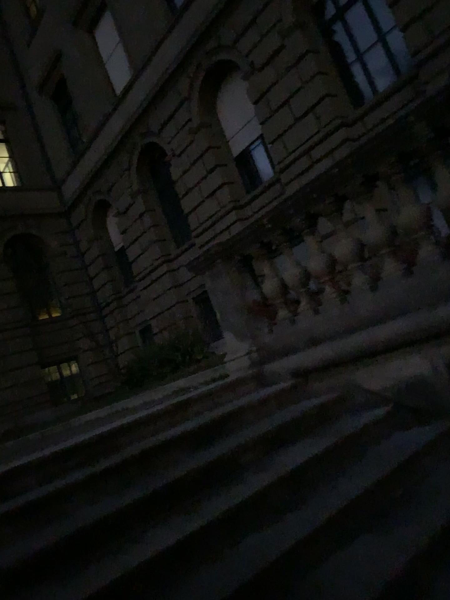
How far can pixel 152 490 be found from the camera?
91.7 inches

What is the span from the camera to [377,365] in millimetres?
3109

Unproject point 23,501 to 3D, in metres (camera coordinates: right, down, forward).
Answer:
(-0.91, 0.95, 2.27)

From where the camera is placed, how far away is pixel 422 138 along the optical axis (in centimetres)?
279

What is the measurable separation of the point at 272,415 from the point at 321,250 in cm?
121

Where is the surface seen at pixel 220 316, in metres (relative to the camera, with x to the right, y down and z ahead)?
(-0.03, 0.20, 4.25)

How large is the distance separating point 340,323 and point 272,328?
665 millimetres

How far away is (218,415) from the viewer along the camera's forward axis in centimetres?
311

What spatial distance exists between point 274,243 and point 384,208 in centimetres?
97

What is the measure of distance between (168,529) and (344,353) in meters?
1.64

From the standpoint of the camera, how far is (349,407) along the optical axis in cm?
309

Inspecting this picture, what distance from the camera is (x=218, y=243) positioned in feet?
13.5

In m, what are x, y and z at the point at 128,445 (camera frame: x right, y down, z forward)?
(-0.54, 0.86, 2.81)

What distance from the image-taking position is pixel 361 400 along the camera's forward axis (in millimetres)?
3143

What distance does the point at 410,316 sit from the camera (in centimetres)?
289

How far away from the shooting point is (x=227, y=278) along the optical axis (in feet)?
13.8
